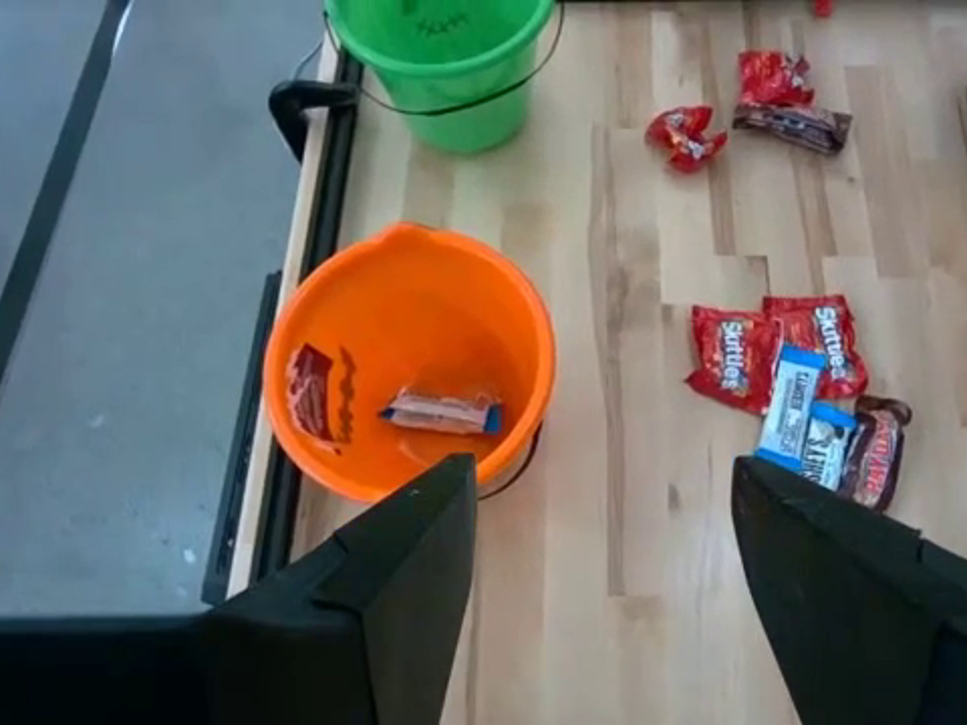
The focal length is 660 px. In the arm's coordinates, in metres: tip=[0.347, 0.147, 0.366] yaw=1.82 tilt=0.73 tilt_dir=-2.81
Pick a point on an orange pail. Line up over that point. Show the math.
Orange pail: pixel (411, 363)
Spot straight below the gripper: (607, 595)
Gap right in the image ≈ -0.141 m
Gap up in the image ≈ 0.165 m
Image right, in the arm's axes = (cos(yaw), sin(yaw)) = (cos(1.82), sin(1.82)) = (-0.247, 0.969)
Image up, in the arm's axes = (-sin(yaw), cos(yaw)) = (-0.969, -0.247)
Move = gap right × image right + gap up × image up = -0.141 × (-0.247, 0.969) + 0.165 × (-0.969, -0.247) = (-0.125, -0.177) m
Goal = tip + move = (0.347, 0.147) + (-0.125, -0.177) = (0.222, -0.030) m
Distance to move = √((-0.125)² + (-0.177)²) = 0.217 m
Lined up before moving (within 0.02 m)? 0.217 ≥ 0.02, so no
